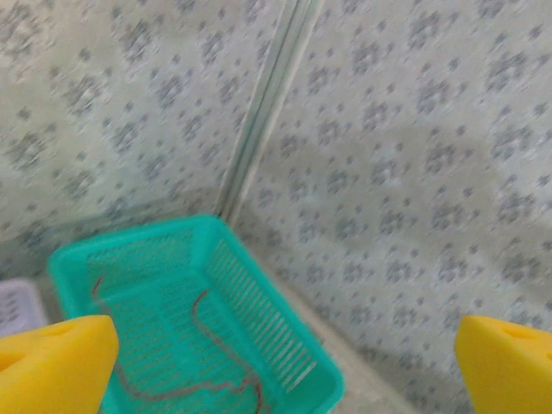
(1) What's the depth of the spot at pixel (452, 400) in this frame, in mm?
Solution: 577 mm
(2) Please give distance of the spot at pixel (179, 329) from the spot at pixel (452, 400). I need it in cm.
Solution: 47.8 cm
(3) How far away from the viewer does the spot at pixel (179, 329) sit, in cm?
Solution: 51.9 cm
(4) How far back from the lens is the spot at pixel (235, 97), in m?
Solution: 0.575 m
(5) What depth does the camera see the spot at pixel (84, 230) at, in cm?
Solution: 51.1 cm
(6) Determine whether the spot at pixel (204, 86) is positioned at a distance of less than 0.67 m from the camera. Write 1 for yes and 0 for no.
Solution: 1
